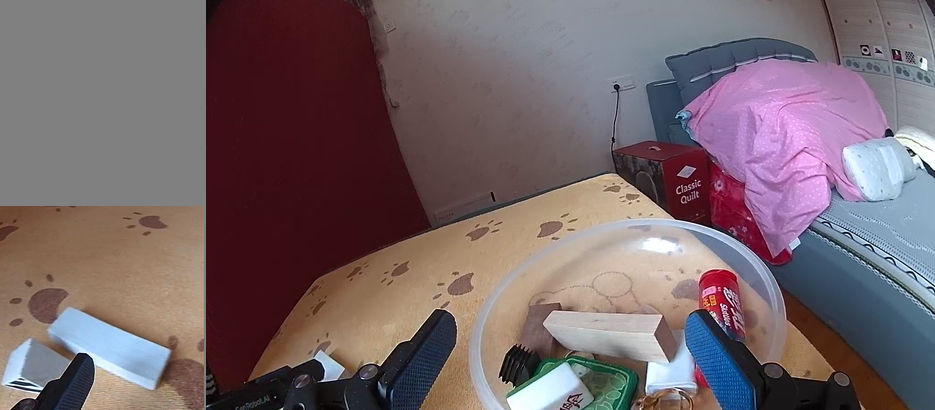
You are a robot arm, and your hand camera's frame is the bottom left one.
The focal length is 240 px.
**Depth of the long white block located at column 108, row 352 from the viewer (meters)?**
0.163

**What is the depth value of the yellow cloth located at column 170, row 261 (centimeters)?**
25.3

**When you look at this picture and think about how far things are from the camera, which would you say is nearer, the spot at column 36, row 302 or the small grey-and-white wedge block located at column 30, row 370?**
small grey-and-white wedge block located at column 30, row 370

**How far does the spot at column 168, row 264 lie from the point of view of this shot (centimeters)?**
25.0

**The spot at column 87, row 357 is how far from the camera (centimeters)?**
11.3

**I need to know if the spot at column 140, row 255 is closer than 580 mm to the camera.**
Yes.

